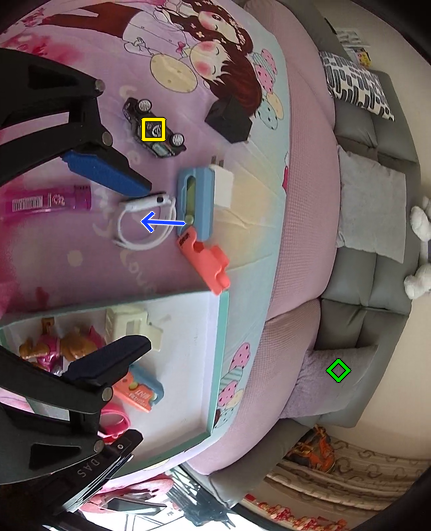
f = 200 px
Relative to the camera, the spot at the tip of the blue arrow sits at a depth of 0.180 metres.
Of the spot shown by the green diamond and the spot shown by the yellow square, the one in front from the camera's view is the spot shown by the yellow square.
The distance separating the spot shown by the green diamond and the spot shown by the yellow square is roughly 0.943 metres.
